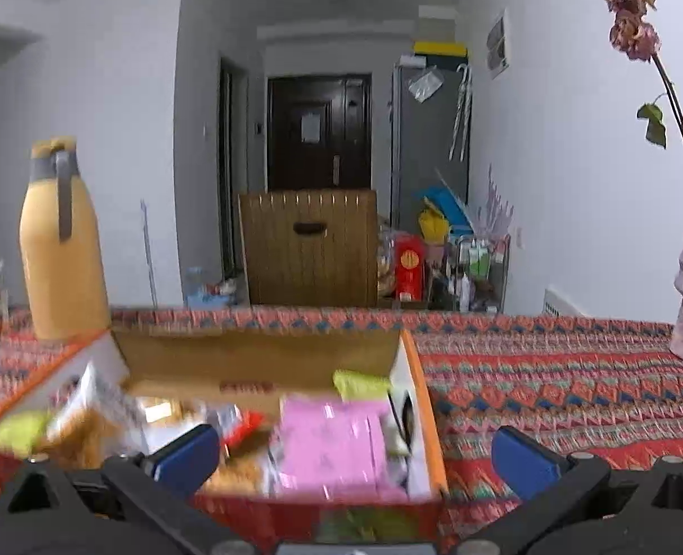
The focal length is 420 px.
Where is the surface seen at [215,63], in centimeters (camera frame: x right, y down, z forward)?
(-105.6, -182.3, 309.0)

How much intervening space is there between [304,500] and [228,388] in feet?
0.843

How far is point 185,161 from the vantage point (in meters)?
2.776

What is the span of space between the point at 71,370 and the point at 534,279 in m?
1.624

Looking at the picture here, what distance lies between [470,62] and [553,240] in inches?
75.50

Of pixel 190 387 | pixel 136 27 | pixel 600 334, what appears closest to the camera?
pixel 190 387

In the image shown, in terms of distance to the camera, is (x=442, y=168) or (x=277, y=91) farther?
(x=277, y=91)

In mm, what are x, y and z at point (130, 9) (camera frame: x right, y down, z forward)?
(-1525, -1994, 2291)

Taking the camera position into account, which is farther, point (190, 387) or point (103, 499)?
point (190, 387)

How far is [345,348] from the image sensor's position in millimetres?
401

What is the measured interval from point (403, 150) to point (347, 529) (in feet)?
9.630

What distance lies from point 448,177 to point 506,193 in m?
0.976

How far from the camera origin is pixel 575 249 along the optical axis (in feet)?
3.985

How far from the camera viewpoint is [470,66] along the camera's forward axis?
2.654 meters

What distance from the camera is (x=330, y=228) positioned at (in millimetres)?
1184

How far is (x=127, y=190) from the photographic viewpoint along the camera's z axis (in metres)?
2.642

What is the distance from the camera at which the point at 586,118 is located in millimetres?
1088

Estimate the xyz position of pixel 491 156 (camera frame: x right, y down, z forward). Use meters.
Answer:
(0.859, -0.725, 2.272)

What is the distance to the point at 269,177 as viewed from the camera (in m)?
4.768

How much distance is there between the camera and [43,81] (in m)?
2.426

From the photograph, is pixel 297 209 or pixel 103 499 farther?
pixel 297 209

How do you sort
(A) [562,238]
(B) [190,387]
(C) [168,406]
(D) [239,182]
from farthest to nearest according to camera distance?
(D) [239,182] > (A) [562,238] > (B) [190,387] > (C) [168,406]

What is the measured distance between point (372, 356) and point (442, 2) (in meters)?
3.750
